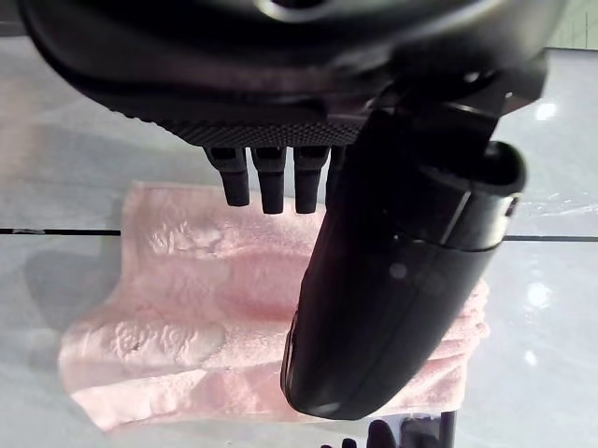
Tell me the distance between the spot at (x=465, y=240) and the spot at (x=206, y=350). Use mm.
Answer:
Roughly 210 millimetres.
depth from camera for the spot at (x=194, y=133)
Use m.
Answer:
Its depth is about 0.072 metres.
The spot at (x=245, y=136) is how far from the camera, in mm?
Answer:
Roughly 74 millimetres from the viewpoint.
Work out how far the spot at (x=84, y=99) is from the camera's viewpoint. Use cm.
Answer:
It's roughly 31.5 centimetres from the lens.
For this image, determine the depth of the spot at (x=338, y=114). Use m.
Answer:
About 0.055 metres.
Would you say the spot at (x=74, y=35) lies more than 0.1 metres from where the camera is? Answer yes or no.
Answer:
no
